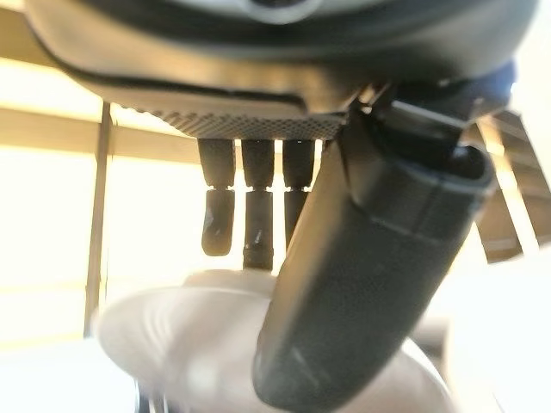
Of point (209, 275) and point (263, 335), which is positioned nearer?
point (263, 335)

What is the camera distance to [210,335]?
118 millimetres

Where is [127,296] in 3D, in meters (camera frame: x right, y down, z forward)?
(-0.074, 0.037, 0.122)

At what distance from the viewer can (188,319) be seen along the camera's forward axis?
0.119 m

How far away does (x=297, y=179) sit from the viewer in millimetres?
131

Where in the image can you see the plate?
(190, 327)

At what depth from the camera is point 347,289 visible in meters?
0.062

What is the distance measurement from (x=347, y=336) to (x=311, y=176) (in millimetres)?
80

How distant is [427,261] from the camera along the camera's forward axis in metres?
0.057

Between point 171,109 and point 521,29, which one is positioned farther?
point 171,109

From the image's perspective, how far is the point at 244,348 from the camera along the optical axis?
11.5cm

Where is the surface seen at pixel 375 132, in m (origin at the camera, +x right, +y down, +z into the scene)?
(0.017, -0.017, 0.052)

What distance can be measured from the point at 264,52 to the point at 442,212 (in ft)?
0.145

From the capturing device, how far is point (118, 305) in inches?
4.79

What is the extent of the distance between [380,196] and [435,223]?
0.013 m

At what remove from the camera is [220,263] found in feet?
0.454

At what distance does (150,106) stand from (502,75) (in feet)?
0.242

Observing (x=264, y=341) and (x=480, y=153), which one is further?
(x=264, y=341)
